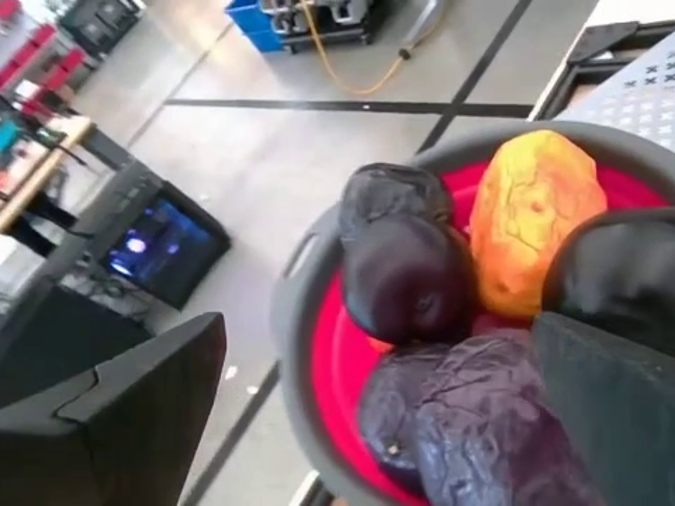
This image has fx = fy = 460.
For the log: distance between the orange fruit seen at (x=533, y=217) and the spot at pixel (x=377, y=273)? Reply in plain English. Around 6.5 centimetres.
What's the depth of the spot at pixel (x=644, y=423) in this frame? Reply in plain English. Depth: 7.3 centimetres.
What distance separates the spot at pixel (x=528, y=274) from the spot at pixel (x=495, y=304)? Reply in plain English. Just about 1.8 centimetres.
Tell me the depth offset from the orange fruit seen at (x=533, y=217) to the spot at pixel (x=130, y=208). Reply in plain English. Estimated 199.7 centimetres.
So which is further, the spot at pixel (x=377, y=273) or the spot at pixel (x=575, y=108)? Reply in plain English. The spot at pixel (x=575, y=108) is farther.
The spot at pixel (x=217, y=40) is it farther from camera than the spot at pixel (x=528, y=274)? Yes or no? yes
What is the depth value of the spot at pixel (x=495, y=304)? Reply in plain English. Its depth is about 18.2 centimetres.
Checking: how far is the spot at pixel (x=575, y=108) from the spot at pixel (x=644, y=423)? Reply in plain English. Best guess: 31.1 centimetres.
